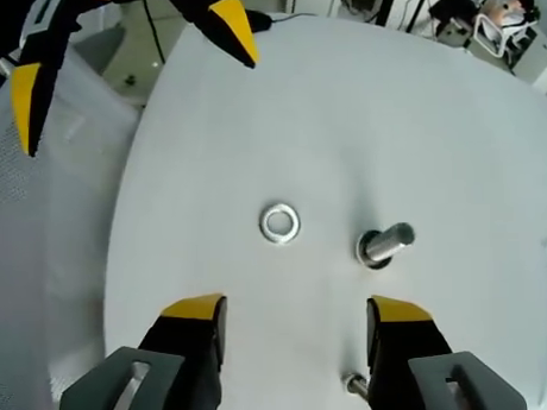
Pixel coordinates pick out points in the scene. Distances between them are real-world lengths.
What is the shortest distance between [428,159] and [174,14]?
244.5 centimetres

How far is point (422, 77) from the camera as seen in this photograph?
0.314 meters

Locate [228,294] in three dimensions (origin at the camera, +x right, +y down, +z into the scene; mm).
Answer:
(-38, 75, 201)

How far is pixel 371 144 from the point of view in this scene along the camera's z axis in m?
0.259

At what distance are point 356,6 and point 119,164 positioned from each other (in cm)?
252.6

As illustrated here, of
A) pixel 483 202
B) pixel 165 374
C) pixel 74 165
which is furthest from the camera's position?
pixel 483 202

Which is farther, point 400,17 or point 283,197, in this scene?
point 400,17

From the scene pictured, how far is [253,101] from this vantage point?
27.8 cm

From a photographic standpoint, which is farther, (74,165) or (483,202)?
(483,202)

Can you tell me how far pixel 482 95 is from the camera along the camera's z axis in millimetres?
315

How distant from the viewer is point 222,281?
0.670 feet

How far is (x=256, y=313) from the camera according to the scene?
0.640 ft

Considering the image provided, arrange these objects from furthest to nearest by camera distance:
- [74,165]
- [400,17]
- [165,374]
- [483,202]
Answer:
[400,17] → [483,202] → [74,165] → [165,374]

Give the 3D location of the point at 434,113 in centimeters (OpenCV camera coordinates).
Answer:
(22.5, -12.6, 28.4)

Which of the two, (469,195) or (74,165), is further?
(469,195)

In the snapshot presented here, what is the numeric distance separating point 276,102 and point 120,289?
0.855 feet

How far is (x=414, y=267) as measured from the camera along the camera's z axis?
209mm

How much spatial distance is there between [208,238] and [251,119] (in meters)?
0.137

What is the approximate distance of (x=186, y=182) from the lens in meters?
0.238

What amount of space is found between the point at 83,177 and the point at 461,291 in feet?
1.370

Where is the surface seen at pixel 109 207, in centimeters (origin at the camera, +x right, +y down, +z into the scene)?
(-17.7, 0.5, 23.2)

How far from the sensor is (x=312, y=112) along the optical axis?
0.273 meters

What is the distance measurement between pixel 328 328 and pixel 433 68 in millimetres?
436
